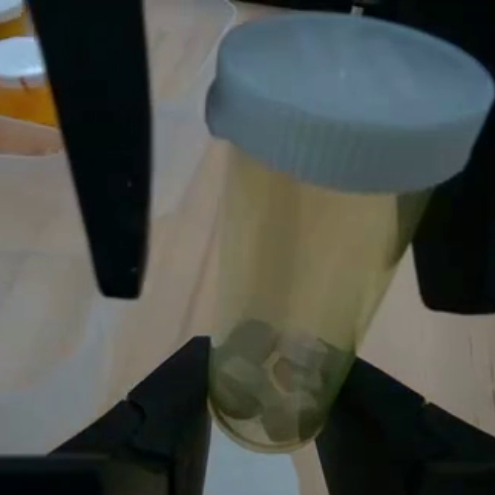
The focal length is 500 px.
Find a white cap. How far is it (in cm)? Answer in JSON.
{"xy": [351, 100], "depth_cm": 4.1}
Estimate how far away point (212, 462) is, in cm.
20.7
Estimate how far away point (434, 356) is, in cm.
25.0
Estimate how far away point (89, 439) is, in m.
0.063
